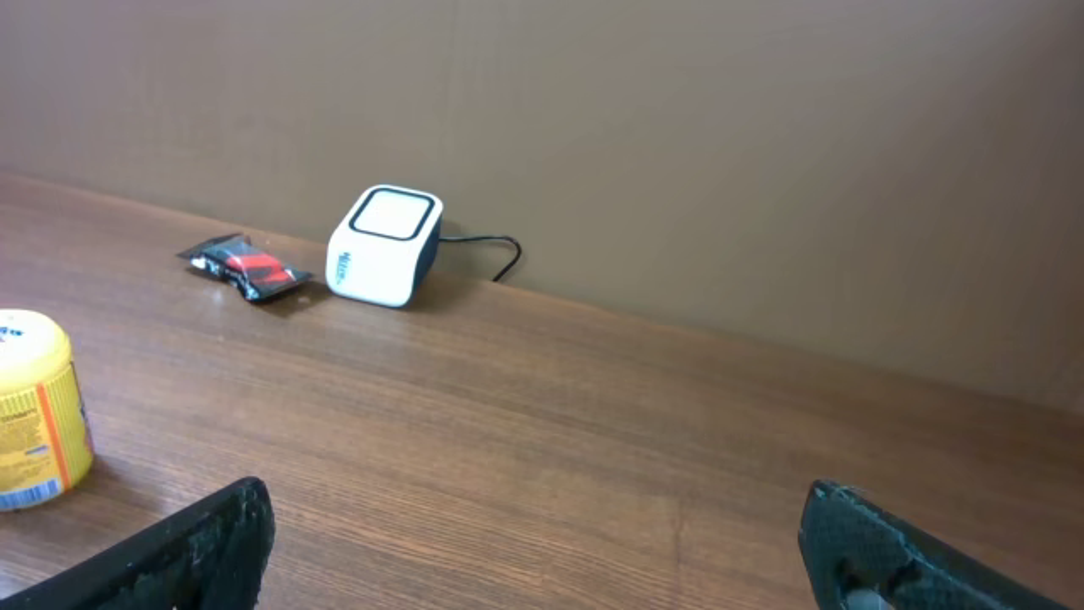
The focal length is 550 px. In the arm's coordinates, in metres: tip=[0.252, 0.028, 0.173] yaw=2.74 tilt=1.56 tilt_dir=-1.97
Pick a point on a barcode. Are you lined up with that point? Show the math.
Barcode: pixel (36, 493)
Going straight down, the gripper lands: below the image
Offset right in the image ≈ -0.230 m
Offset up in the image ≈ 0.137 m
Image right, in the arm's axes = (cos(yaw), sin(yaw)) = (cos(2.74), sin(2.74)) = (-0.920, 0.391)
Image up, in the arm's axes = (-sin(yaw), cos(yaw)) = (-0.391, -0.920)
Move = offset right × image right + offset up × image up = -0.230 × (-0.920, 0.391) + 0.137 × (-0.391, -0.920) = (0.158, -0.216) m
Target = tip + move = (0.252, 0.028) + (0.158, -0.216) = (0.410, -0.188) m
Distance to move = √(0.158² + (-0.216)²) = 0.268 m
Lined up (within 0.02 m)? 0.268 ≥ 0.02, so no
